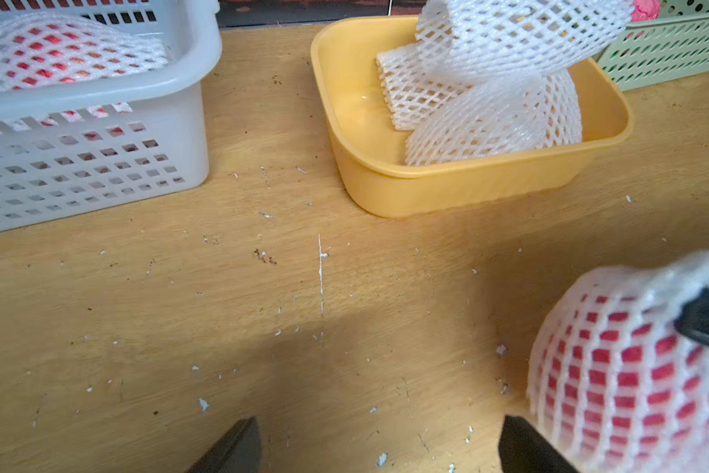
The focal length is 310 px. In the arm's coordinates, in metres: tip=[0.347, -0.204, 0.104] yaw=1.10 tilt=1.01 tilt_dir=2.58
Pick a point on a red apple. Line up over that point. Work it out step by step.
Red apple: at (612, 376)
Where the gripper would land: (351, 442)
Error right in the picture ≈ 0.096 m
Error up in the picture ≈ 0.019 m
Picture right, in the arm's axes = (cos(yaw), sin(yaw)) = (cos(1.10), sin(1.10)) = (0.454, 0.891)
Picture up, in the arm's axes = (-sin(yaw), cos(yaw)) = (-0.891, 0.454)
Move = error right × picture right + error up × picture up = 0.096 × (0.454, 0.891) + 0.019 × (-0.891, 0.454) = (0.027, 0.094) m
New position = tip + move = (0.347, -0.204) + (0.027, 0.094) = (0.374, -0.110) m
Distance to move = √(0.027² + 0.094²) = 0.098 m
Lined up before moving (within 0.02 m)? 0.098 ≥ 0.02, so no
